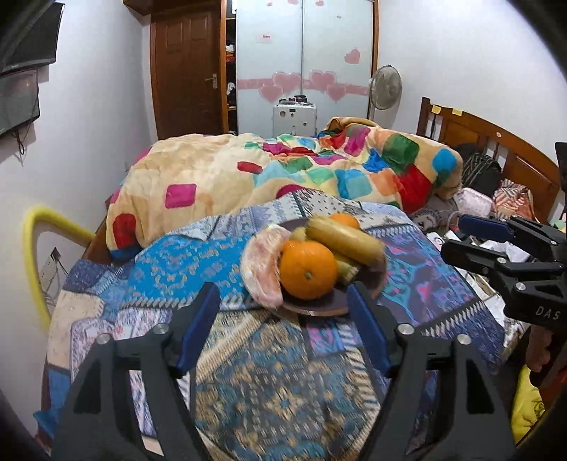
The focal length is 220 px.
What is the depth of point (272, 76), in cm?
164.9
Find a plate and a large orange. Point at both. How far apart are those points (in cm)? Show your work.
Plate: pixel (331, 304), depth ≈ 24.0 cm
Large orange: pixel (308, 266), depth ≈ 22.6 cm
Gap across the image ≈ 5.8 cm
Depth gap = 24.0 − 22.6 = 1.4 cm
Distance = √(gap across the image² + depth gap²) = √(5.8² + 1.4²) = 6.0 cm
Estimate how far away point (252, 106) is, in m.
1.785
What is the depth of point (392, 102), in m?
1.490
